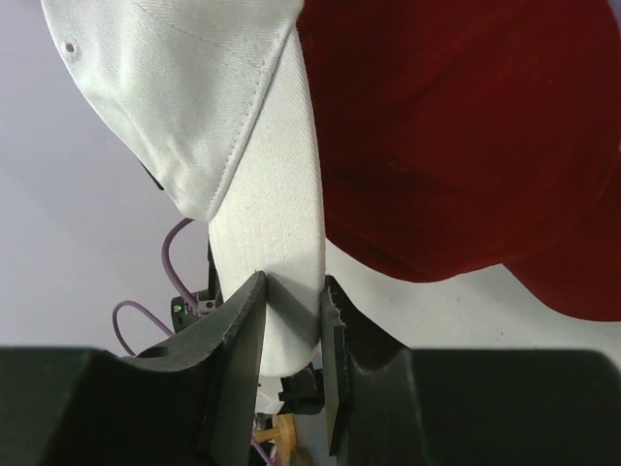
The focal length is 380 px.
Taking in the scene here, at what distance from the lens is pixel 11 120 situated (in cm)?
63.9

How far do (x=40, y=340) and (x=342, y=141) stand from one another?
891mm

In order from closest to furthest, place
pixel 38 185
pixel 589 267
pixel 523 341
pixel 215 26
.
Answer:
pixel 215 26
pixel 589 267
pixel 523 341
pixel 38 185

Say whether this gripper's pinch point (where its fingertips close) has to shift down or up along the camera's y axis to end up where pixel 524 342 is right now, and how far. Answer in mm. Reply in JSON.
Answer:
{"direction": "down", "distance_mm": 83}

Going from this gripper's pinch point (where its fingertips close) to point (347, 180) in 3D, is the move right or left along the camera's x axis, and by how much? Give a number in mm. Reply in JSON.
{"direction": "right", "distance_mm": 23}

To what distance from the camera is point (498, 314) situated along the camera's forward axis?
389 millimetres

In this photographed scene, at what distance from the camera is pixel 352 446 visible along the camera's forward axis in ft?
0.23

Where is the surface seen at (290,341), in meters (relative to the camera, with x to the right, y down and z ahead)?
(-0.008, 0.042, 0.155)

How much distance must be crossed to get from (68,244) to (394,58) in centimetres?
79.0

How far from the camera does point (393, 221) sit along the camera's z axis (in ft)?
0.56

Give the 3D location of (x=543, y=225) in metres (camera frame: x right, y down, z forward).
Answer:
(0.102, -0.006, 0.165)

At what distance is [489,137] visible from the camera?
0.14 m

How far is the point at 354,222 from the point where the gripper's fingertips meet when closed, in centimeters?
5.0

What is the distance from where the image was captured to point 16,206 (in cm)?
68.7

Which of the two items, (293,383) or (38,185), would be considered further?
(38,185)

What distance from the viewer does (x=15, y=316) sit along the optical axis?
2.477 ft

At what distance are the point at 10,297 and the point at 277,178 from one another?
85.0 cm

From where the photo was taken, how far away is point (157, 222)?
0.79 metres

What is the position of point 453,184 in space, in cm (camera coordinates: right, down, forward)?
(5.6, -2.1, 14.9)

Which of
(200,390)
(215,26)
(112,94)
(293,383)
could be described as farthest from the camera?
(293,383)

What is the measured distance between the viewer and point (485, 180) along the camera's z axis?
0.15m

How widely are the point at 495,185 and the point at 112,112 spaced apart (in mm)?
152

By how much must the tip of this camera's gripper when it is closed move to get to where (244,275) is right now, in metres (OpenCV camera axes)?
(-0.022, -0.001, 0.012)

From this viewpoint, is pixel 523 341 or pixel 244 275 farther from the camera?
pixel 523 341

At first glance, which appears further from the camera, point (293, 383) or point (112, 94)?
point (293, 383)

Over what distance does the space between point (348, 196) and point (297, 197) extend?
1.94 inches

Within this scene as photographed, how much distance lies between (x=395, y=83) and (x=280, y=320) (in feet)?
0.34
